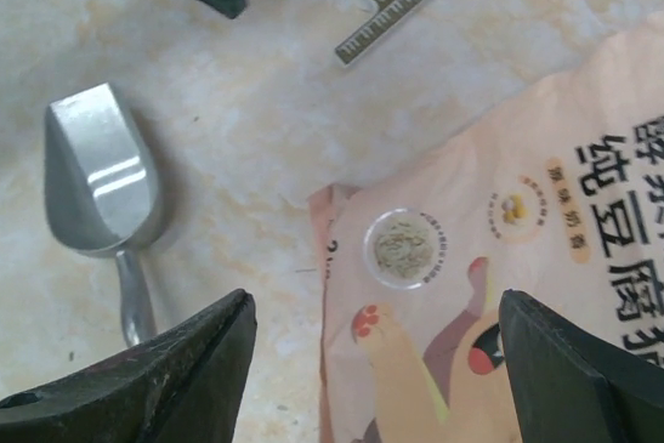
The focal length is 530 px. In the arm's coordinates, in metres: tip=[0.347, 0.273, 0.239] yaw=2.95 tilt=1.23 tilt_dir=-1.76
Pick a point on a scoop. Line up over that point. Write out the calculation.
Scoop: at (103, 203)
Going straight down, the gripper lands at: (389, 362)
Error right in the picture ≈ -0.221 m
Error up in the picture ≈ 0.126 m
Picture right, in the arm's axes = (cos(yaw), sin(yaw)) = (cos(2.95), sin(2.95)) = (-0.982, 0.190)
Picture up, in the arm's axes = (-sin(yaw), cos(yaw)) = (-0.190, -0.982)
Move = error right × picture right + error up × picture up = -0.221 × (-0.982, 0.190) + 0.126 × (-0.190, -0.982) = (0.193, -0.166) m
Goal = tip + move = (0.347, 0.273) + (0.193, -0.166) = (0.540, 0.107) m
Distance to move = √(0.193² + (-0.166)²) = 0.255 m
Lined up to begin with (within 0.02 m)? 0.255 ≥ 0.02, so no
